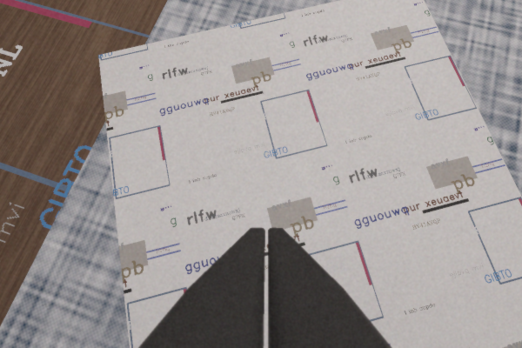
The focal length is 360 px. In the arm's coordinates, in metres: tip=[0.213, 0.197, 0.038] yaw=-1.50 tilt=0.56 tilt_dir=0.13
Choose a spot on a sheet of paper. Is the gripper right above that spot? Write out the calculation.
Sheet of paper: at (326, 168)
Going straight down, the gripper lands at: (269, 246)
Error right in the picture ~ 0.031 m
Error up in the picture ~ 0.041 m
Picture right, in the arm's axes = (cos(yaw), sin(yaw)) = (cos(-1.50), sin(-1.50)) = (0.071, -0.997)
Picture up, in the arm's axes = (-sin(yaw), cos(yaw)) = (0.997, 0.071)
Move = error right * picture right + error up * picture up = 0.031 * (0.071, -0.997) + 0.041 * (0.997, 0.071) = (0.043, -0.028) m
New position = tip + move = (0.213, 0.197) + (0.043, -0.028) = (0.256, 0.169) m
Length of the move = sqrt(0.043**2 + (-0.028)**2) = 0.051 m
Lined up (within 0.02 m)? 0.051 >= 0.02, so no
